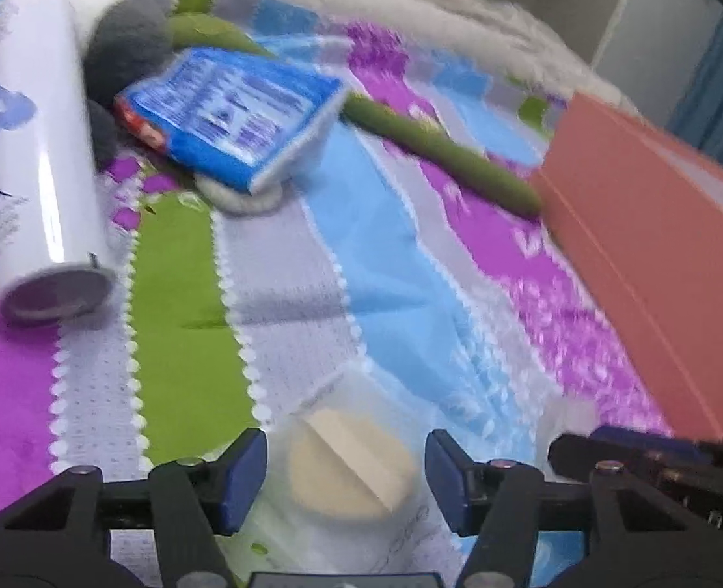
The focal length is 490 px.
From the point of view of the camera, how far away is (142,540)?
0.125 meters

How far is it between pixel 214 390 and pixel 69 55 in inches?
7.90

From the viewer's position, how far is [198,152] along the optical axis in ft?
0.928

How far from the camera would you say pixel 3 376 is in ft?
0.508

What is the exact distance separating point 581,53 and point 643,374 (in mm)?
2020

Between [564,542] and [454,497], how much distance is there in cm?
9.9

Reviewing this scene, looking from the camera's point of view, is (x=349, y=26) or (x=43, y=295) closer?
(x=43, y=295)

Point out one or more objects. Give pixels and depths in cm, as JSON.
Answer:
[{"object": "striped bedspread", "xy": [401, 283], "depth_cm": 26.2}, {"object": "round beige powder puff", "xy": [352, 472], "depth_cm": 17.6}]

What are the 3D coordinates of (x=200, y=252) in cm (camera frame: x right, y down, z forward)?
(-8.6, -2.3, 24.9)

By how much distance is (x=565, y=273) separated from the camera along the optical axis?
344 mm

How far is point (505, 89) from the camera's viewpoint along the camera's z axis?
2.075ft

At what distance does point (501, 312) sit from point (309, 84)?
187mm

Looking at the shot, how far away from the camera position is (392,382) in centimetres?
21.7

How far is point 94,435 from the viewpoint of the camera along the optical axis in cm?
15.3

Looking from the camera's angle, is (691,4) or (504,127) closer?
(504,127)

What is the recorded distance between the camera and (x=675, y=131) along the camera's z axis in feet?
6.786

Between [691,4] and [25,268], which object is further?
[691,4]

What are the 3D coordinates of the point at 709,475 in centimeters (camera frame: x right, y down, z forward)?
(10.4, 5.1, 10.9)
